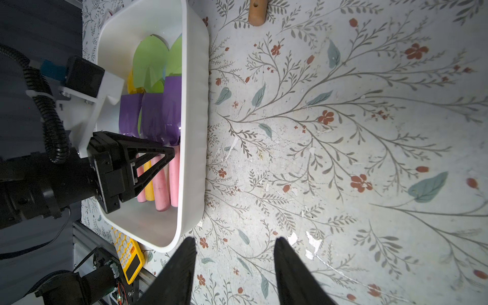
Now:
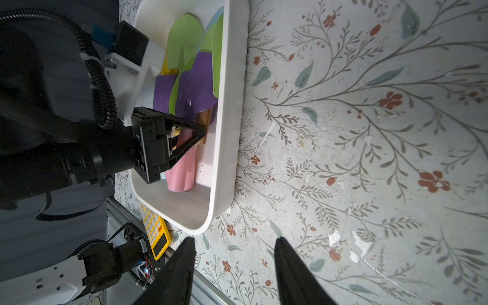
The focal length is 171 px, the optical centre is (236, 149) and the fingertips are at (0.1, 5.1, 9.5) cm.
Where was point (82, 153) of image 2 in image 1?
[31, 190]
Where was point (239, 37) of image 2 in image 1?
[199, 62]
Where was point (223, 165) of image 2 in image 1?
[189, 181]
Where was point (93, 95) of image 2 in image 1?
[44, 129]
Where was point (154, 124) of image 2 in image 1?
[111, 155]
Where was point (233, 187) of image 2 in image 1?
[203, 201]
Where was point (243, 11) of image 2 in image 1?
[202, 38]
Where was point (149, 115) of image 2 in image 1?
[105, 144]
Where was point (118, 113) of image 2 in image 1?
[72, 144]
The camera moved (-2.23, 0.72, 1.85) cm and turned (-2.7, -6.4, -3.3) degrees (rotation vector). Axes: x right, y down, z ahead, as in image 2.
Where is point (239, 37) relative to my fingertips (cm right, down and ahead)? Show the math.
In image 1: (199, 62)
Lens distortion: small
Without the rotation = (199, 62) rotated by (2.7, 6.4, 3.3) degrees = (223, 52)
Parallax in x = 223 - 239 = -16 px
Pixels from centre = 223 - 236 = -13 px
Depth = (focal length * move right - pixels from centre * move ahead) / parallax = (171 * (-2.23) - (-13) * 1.85) / (-16) = (-381.33 - (-24.05)) / (-16) = -357.28 / (-16) = 22.3 cm
Right of the camera: about 0.4 cm
Down from the camera: about -13.7 cm
From the fingertips = (right, down, depth) - fingertips = (0.4, -13.7, 22.3) - (0.1, 5.1, 9.5) = (0.3, -18.8, 12.8) cm
Would closing now pinch that exact spot? no
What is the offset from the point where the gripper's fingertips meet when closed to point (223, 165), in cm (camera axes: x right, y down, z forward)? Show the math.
In image 1: (189, 181)
Lens distortion: small
Without the rotation = (189, 181) rotated by (2.7, 6.4, 3.3) degrees = (208, 170)
Parallax in x = 208 - 223 = -15 px
Pixels from centre = 208 - 236 = -28 px
Depth = (focal length * move right - pixels from centre * move ahead) / parallax = (171 * (-2.23) - (-28) * 1.85) / (-15) = (-381.33 - (-51.8)) / (-15) = -329.53 / (-15) = 22.0 cm
Right of the camera: about -1.7 cm
Down from the camera: about 1.9 cm
From the fingertips = (right, down, depth) - fingertips = (-1.7, 1.9, 22.0) - (0.1, 5.1, 9.5) = (-1.8, -3.2, 12.5) cm
Would closing now pinch that exact spot? no
